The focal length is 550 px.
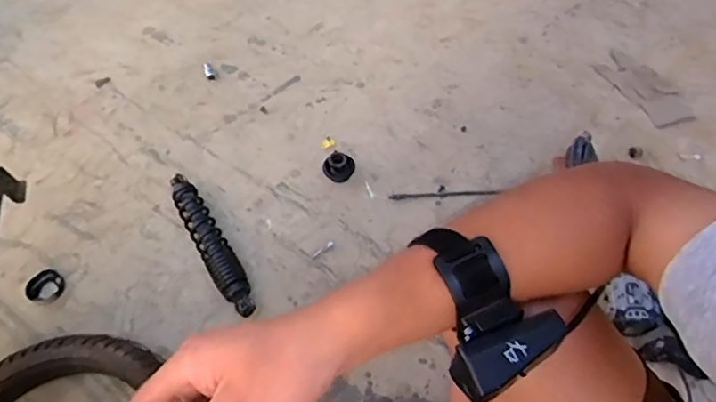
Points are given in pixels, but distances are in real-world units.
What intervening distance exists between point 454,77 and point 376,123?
19.9 cm

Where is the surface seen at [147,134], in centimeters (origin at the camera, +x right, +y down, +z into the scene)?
(-39.6, -12.5, 102.9)

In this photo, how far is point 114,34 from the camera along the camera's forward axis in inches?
46.86

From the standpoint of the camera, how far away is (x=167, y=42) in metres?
1.16

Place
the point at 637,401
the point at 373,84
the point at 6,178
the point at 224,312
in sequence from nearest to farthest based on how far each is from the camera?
the point at 637,401, the point at 6,178, the point at 224,312, the point at 373,84

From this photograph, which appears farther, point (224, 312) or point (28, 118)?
point (28, 118)

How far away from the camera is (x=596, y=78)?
1070mm

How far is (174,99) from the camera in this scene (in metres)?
1.08

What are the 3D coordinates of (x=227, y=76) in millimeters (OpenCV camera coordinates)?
(-263, -250, 1103)

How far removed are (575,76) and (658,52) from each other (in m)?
0.18

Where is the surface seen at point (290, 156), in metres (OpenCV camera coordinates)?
(-0.121, -0.081, 0.987)

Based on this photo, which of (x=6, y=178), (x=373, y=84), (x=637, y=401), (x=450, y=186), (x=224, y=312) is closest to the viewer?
(x=637, y=401)

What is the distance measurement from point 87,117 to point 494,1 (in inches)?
35.10

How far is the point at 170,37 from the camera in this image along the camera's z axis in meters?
1.17

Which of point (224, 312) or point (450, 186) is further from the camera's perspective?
point (450, 186)

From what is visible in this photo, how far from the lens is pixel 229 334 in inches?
11.54

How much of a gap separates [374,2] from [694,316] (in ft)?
3.57

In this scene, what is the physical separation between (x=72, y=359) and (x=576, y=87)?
97.0 centimetres

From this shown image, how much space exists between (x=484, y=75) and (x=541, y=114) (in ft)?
0.47

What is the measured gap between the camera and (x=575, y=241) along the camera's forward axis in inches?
13.24

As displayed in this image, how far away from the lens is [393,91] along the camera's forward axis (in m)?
1.06

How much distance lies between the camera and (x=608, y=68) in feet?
3.56
